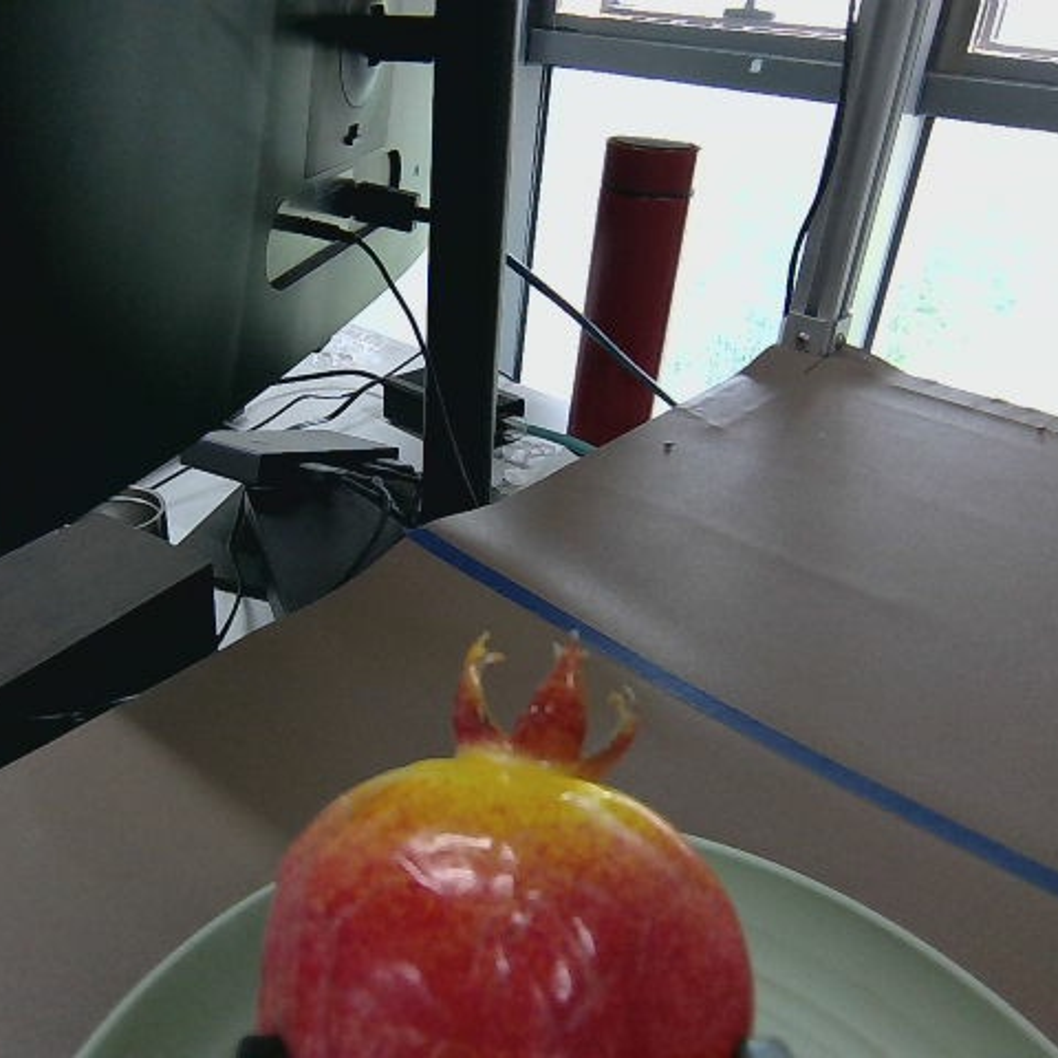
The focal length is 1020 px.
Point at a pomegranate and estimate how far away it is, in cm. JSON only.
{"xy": [508, 904], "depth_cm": 13.4}
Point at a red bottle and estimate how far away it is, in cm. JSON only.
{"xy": [633, 287], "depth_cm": 68.6}
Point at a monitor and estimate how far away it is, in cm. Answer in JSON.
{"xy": [159, 221], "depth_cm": 38.5}
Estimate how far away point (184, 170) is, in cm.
39.2
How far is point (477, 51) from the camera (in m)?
0.476
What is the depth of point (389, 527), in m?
0.572
